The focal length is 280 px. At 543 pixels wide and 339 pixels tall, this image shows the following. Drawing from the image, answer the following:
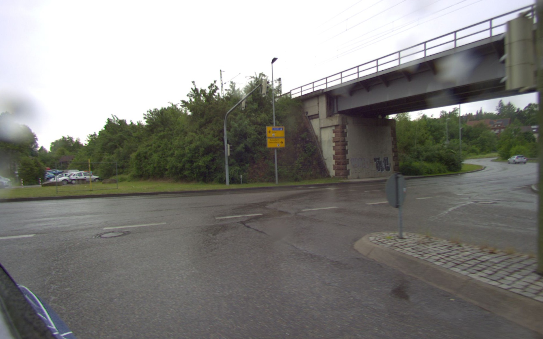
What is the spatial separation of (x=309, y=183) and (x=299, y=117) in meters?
8.19

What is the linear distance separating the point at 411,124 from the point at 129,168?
40000 mm

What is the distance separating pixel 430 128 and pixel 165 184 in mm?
38433

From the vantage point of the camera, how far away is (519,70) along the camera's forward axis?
3.27 meters

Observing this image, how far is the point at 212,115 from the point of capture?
2706cm

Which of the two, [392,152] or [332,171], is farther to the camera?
[392,152]

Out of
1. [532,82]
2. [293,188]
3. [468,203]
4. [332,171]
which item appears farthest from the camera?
[332,171]

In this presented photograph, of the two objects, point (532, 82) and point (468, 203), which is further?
point (468, 203)

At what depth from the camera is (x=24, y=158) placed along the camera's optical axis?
63095mm

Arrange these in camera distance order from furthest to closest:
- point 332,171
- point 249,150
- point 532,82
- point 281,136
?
point 332,171 > point 249,150 > point 281,136 > point 532,82

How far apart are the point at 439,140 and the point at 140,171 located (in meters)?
41.9

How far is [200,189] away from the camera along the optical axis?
2087 cm

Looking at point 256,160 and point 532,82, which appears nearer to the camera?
point 532,82

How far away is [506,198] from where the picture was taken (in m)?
11.0

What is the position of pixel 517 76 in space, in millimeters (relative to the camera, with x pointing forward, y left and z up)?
(3310, -2932, 1050)

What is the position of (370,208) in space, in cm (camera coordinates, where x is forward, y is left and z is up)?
(964, -354, -134)

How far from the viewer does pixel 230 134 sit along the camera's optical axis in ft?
79.3

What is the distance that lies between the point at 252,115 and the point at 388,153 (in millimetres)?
15624

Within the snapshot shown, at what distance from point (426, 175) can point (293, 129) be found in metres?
16.5

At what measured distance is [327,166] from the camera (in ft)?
93.5

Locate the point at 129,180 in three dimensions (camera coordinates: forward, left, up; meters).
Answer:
(30.63, 14.94, -1.24)

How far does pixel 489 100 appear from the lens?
23.7 m

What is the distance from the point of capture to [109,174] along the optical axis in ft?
115
